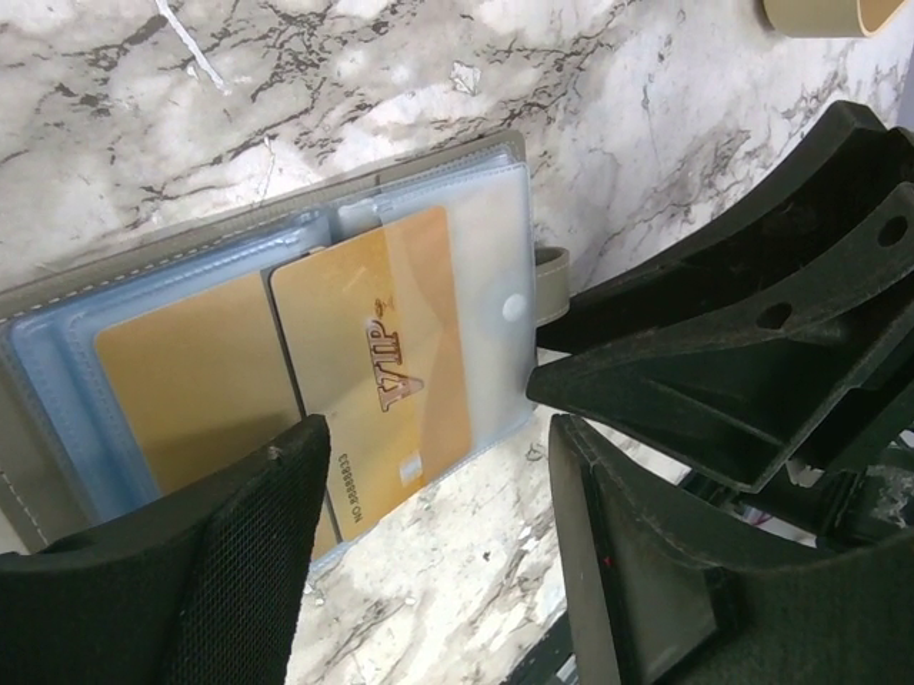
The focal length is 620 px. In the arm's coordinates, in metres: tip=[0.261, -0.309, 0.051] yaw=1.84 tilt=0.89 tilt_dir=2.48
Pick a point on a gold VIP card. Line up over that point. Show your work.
Gold VIP card: pixel (386, 356)
Where the gripper would land: (369, 391)
Offset right in the image ≈ 0.006 m
Offset up in the image ≈ 0.009 m
Image right, in the arm's axes = (cos(yaw), sin(yaw)) = (cos(1.84), sin(1.84)) = (-0.266, 0.964)
Image up, in the arm's axes = (-sin(yaw), cos(yaw)) = (-0.964, -0.266)
Move = offset right × image right + offset up × image up = 0.006 × (-0.266, 0.964) + 0.009 × (-0.964, -0.266) = (-0.010, 0.003) m
Target = tip + move = (0.261, -0.309) + (-0.010, 0.003) = (0.251, -0.306) m
Distance to move = √((-0.010)² + 0.003²) = 0.010 m
Lined up before the move (within 0.02 m)? 0.010 < 0.02, so yes
